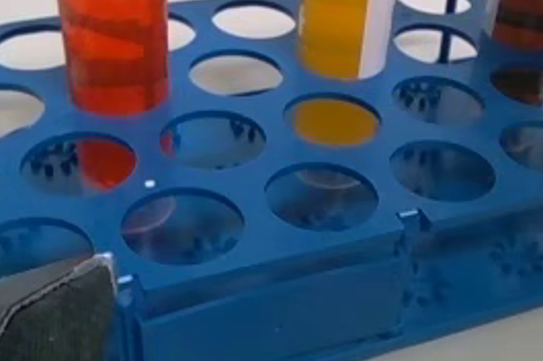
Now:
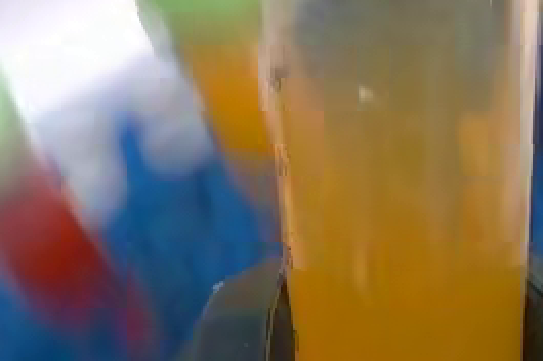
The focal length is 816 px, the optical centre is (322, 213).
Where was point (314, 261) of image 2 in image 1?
moved
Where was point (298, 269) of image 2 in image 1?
moved
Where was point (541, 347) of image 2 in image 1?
on the gripper
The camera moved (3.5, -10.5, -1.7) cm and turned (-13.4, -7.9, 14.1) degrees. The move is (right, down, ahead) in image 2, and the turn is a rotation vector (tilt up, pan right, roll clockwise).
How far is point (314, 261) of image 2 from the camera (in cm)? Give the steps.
Match in image 1: it moved, so can't triangulate
Depth by eye ≈ 8.1 cm
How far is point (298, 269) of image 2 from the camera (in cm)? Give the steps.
Match in image 1: it moved, so can't triangulate
Depth by eye ≈ 8.4 cm
